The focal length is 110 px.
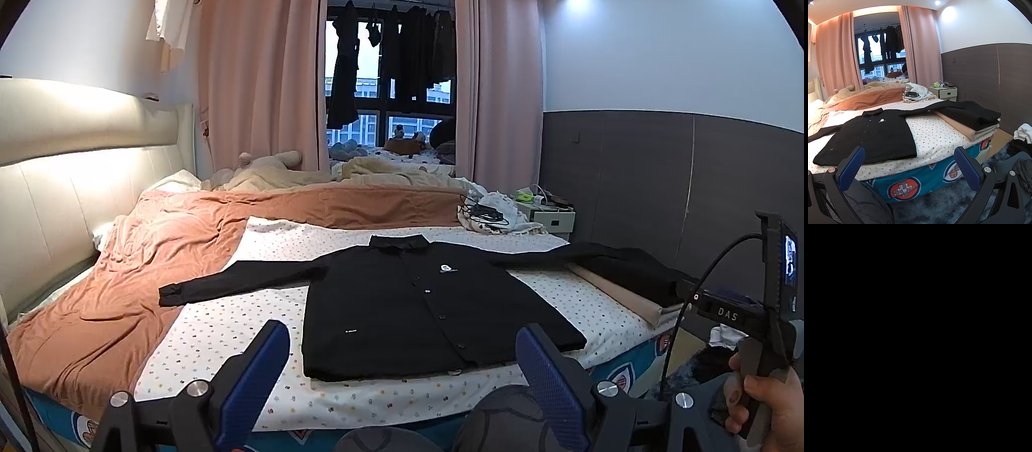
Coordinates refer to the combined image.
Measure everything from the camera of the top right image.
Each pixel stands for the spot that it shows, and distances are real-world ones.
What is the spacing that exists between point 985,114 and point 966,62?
1.436 metres

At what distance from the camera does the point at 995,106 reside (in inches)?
50.93

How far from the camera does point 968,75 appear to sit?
5.351ft

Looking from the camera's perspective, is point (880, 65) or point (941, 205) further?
point (880, 65)

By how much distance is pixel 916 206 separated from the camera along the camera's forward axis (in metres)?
0.483

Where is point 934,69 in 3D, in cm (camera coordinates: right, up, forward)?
(29.3, 85.2, 208.1)

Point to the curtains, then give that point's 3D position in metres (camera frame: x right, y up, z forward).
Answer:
[838,50], at (-1.417, 1.140, 1.320)

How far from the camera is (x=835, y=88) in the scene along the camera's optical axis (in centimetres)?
152.0

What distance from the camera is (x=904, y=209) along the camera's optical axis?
457mm

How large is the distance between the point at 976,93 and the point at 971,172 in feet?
5.846

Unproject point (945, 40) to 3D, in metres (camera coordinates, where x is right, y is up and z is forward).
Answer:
(0.559, 1.473, 1.881)

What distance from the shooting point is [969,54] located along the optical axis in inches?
58.25

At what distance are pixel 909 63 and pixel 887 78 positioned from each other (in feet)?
2.447

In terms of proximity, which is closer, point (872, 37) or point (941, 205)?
point (941, 205)

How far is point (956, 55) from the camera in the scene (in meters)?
1.746

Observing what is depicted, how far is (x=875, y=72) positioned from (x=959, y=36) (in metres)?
2.106

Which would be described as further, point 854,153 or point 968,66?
point 968,66

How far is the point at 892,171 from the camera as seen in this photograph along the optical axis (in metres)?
0.360
